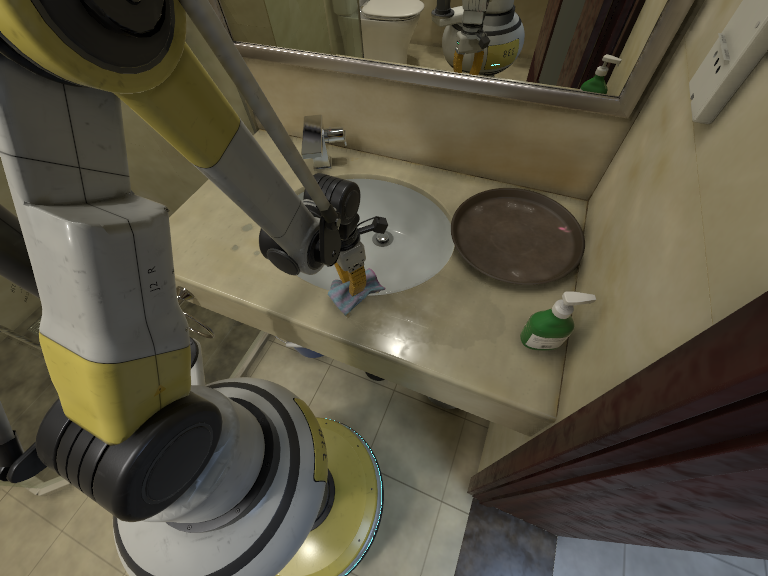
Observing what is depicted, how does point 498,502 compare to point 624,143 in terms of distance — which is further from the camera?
point 498,502

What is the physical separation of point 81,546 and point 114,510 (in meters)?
1.428

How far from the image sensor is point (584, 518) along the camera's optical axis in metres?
0.763

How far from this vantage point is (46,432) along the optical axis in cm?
31.7

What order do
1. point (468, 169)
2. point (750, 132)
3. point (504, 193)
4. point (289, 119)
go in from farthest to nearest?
1. point (289, 119)
2. point (468, 169)
3. point (504, 193)
4. point (750, 132)

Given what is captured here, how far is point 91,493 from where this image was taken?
1.005 feet

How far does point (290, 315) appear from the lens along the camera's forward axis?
76.4cm

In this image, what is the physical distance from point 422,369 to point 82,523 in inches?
57.89

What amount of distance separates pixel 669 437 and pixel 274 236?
1.503ft

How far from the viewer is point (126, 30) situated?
190 millimetres

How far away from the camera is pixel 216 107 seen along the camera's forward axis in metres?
0.283

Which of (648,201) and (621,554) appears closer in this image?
(648,201)

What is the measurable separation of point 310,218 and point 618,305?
1.518 ft

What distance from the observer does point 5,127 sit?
0.208 metres

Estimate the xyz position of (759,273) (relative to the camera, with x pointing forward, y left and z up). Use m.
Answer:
(0.268, -0.291, 0.011)

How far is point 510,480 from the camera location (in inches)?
30.45

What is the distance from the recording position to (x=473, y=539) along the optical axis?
1169 mm

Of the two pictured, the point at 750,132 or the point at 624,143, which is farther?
the point at 624,143

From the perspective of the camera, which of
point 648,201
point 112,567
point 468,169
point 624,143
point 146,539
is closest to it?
point 146,539

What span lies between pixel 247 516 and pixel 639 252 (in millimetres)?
668

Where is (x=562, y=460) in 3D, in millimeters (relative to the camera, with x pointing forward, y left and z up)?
(514, -265, -256)

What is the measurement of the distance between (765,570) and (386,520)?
1199 mm

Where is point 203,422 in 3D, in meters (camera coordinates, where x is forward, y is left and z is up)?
(0.359, 0.187, -0.139)
